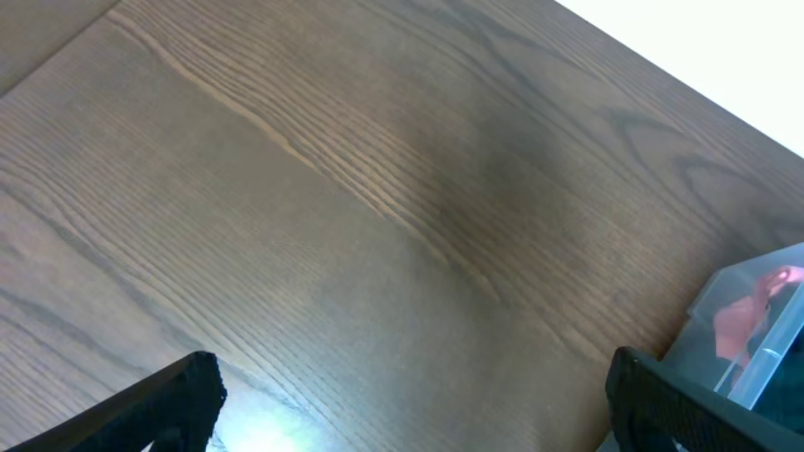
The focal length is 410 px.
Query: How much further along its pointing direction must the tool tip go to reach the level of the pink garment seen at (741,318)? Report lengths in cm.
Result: 18.5cm
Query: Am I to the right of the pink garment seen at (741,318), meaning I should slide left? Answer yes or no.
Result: no
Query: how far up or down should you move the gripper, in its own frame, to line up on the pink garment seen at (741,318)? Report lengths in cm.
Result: 13.4cm down
